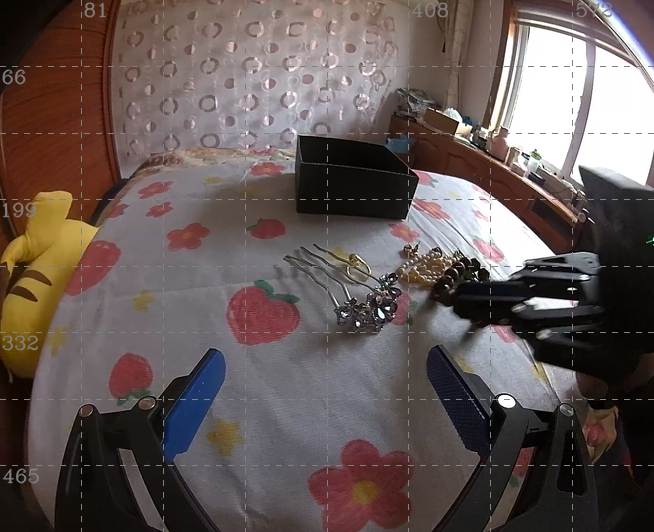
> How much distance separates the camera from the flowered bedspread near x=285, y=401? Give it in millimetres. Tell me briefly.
The depth is 121 mm.
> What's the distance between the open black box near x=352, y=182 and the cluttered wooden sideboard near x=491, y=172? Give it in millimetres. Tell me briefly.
Estimated: 1463 mm.
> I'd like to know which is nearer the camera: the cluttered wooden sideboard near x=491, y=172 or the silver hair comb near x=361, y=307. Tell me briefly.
That would be the silver hair comb.
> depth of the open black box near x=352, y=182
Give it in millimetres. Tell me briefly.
About 238 mm.
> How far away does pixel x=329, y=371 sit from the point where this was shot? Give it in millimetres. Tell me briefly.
I'd say 139 mm.
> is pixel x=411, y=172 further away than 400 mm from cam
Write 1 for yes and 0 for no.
0
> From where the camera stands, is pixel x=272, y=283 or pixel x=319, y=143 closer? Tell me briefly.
That would be pixel x=272, y=283.
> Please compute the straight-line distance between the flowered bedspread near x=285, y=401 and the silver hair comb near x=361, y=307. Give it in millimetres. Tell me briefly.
Estimated: 76 mm.
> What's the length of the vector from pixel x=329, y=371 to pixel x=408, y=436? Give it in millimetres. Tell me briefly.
approx 60 mm
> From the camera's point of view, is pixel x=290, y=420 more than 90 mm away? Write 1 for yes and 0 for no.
1
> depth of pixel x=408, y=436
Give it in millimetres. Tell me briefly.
About 112 mm.
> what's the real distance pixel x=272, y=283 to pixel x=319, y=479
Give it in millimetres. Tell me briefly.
approx 134 mm
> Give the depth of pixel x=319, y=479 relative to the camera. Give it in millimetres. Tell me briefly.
About 93 mm.
